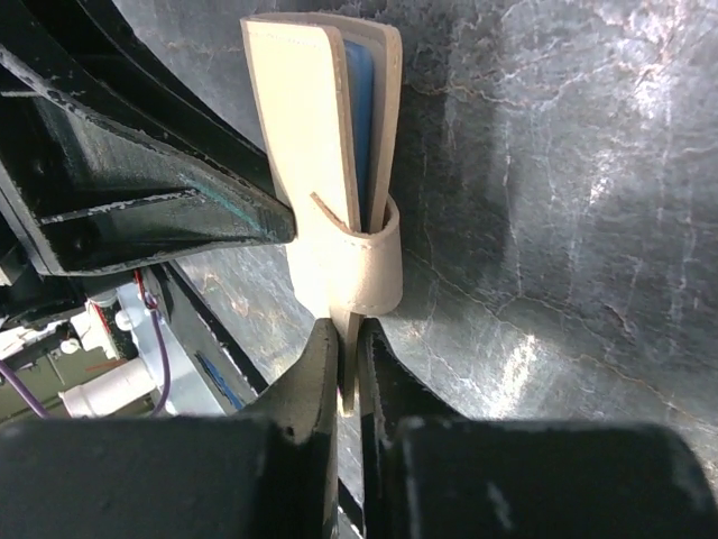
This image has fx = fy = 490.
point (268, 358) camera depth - 31.2 centimetres.
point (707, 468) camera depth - 9.9 centimetres.
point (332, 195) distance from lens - 11.4 centimetres.
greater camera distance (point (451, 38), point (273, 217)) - Point (273, 217).
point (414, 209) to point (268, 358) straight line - 20.2 centimetres.
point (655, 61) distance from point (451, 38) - 4.4 centimetres.
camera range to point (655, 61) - 7.9 centimetres.
